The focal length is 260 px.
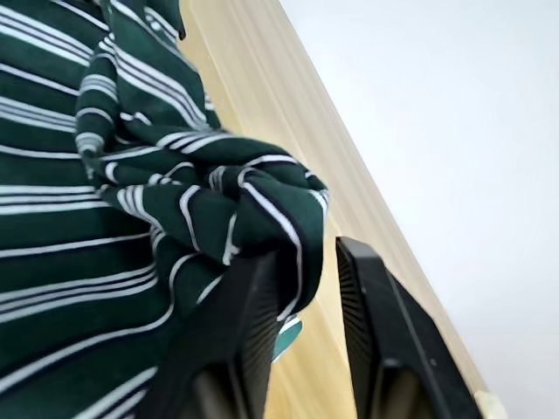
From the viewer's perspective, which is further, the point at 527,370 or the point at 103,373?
the point at 527,370

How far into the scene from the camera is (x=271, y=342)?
7.5 centimetres

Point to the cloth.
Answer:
(253, 197)

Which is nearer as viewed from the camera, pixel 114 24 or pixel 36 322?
pixel 36 322

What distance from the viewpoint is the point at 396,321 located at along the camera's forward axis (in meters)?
0.06

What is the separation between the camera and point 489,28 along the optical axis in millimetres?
484

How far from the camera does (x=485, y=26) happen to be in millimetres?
488

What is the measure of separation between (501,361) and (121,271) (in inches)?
28.89

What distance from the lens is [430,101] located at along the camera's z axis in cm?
55.6

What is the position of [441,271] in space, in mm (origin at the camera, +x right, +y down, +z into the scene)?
(349, 109, 590)

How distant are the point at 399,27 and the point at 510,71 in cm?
23.4

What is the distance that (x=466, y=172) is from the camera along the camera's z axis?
0.54 metres

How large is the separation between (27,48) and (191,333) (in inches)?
8.58

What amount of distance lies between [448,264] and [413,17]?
0.53 m

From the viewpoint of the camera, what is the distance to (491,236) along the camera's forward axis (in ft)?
1.76

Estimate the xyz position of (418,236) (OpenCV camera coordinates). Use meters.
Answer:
(0.306, 0.032, 0.603)

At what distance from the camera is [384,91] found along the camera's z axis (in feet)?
1.96

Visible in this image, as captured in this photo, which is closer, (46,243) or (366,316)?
(366,316)
